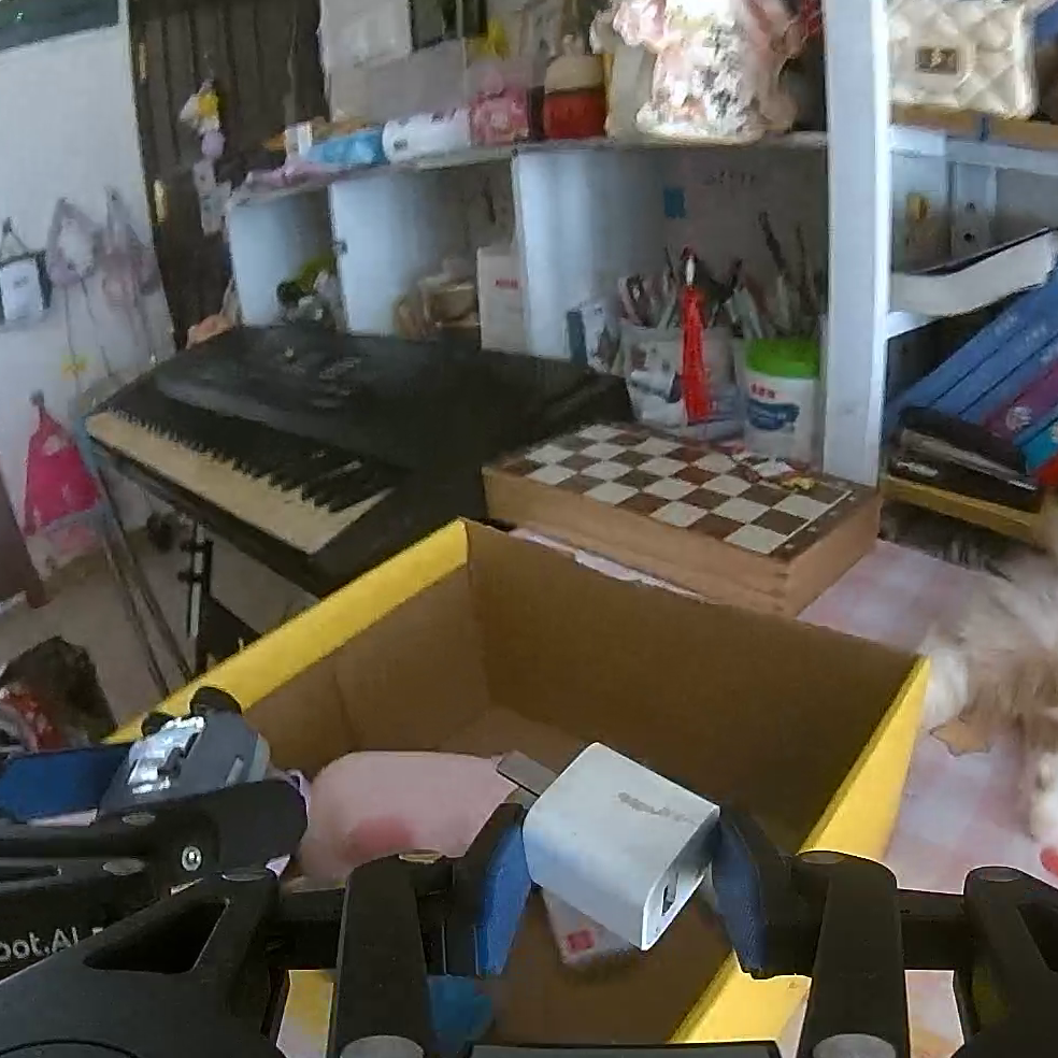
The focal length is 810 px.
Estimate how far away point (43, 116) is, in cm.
154.2
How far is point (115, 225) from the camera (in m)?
1.864
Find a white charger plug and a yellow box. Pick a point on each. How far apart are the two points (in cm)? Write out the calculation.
White charger plug: at (613, 835), depth ≈ 12.2 cm
Yellow box: at (482, 641), depth ≈ 43.2 cm
Gap in the image plane ≈ 7.7 cm
Depth gap = 43.2 − 12.2 = 31.0 cm
Straight-line distance = √(gap in the image plane² + depth gap²) = √(7.7² + 31.0²) = 31.9 cm
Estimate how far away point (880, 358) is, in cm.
54.9
